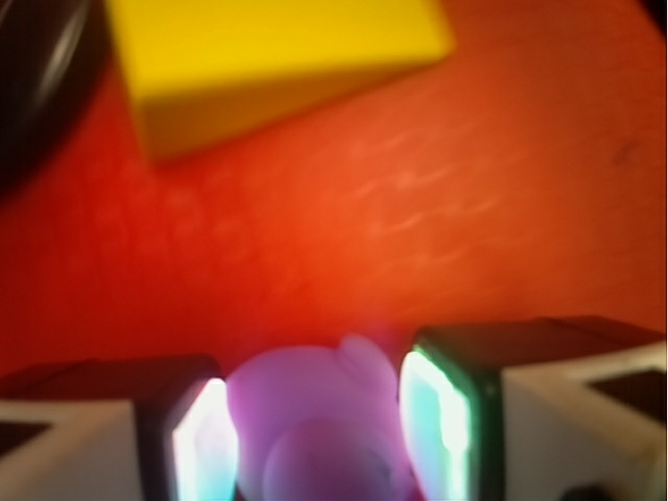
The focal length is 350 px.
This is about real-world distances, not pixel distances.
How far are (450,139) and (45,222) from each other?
10.3 cm

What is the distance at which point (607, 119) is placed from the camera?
9.1 cm

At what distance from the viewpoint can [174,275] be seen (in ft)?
0.271

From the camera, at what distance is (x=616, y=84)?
0.091 metres

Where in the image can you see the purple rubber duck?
[313,428]

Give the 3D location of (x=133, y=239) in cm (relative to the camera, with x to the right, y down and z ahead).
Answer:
(-4.4, -0.4, 8.2)

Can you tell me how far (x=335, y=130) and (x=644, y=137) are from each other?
0.305ft

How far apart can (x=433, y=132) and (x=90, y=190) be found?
8.6cm

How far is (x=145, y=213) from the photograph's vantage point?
0.082 meters

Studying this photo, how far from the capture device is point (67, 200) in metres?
0.080

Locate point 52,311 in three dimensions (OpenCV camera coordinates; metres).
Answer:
(-0.065, 0.014, 0.080)

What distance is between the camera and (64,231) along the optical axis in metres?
0.080

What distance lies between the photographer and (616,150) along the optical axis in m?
0.091

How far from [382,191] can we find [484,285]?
3.6cm

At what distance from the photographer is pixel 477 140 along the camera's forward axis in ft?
0.289
